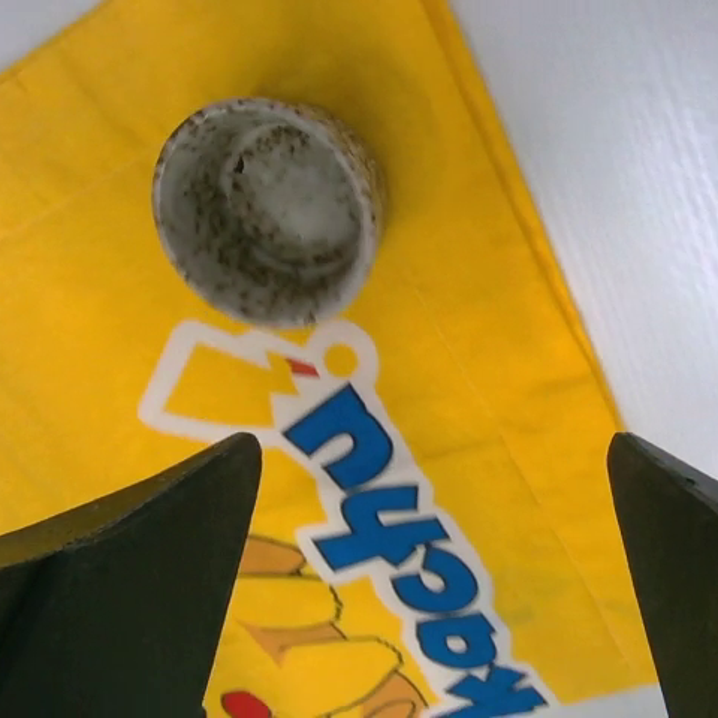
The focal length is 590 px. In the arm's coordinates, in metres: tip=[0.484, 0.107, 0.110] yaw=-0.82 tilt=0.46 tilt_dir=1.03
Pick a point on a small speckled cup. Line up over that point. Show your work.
Small speckled cup: pixel (269, 193)
Going straight down, the gripper lands at: (466, 323)
Offset right in the image ≈ -0.070 m
Offset up in the image ≈ 0.049 m
Image right, in the arm's axes = (cos(yaw), sin(yaw)) = (cos(-0.82), sin(-0.82)) = (0.682, -0.731)
Image up, in the arm's axes = (-sin(yaw), cos(yaw)) = (0.731, 0.682)
Move = offset right · image right + offset up · image up = -0.070 · (0.682, -0.731) + 0.049 · (0.731, 0.682) = (-0.012, 0.085) m
Goal = tip + move = (0.484, 0.107) + (-0.012, 0.085) = (0.472, 0.192) m
Distance to move = √((-0.012)² + 0.085²) = 0.086 m
Already lined up (within 0.02 m)? 0.086 ≥ 0.02, so no
